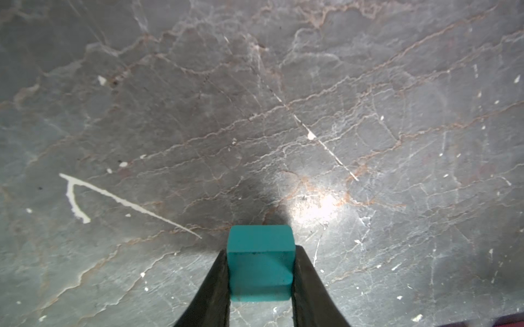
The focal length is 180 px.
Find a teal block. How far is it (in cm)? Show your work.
Position in the image: (261, 247)
Edges: (228, 263), (294, 263)
Apparent span = 294 − 228 = 66 px
True span ≈ 2.9 cm
Depth = focal length × true span / apparent span = 180 × 2.9 / 66 = 7.9 cm
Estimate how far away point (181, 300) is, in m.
0.109
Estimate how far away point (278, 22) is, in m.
0.077
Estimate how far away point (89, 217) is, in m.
0.091
